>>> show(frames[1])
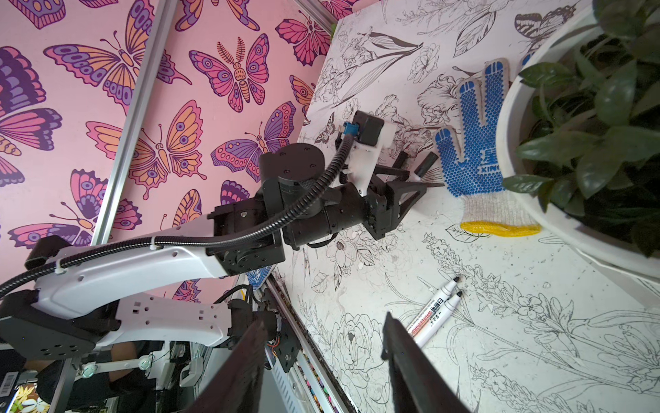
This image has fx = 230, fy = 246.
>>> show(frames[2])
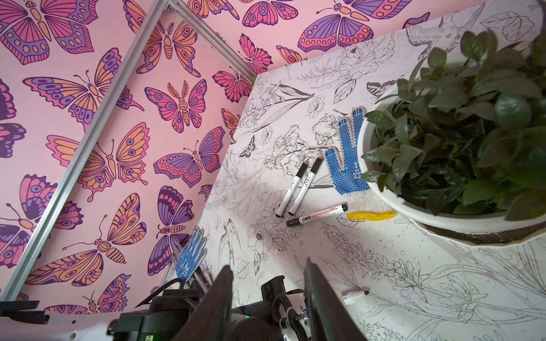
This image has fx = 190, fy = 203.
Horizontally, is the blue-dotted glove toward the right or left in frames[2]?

right

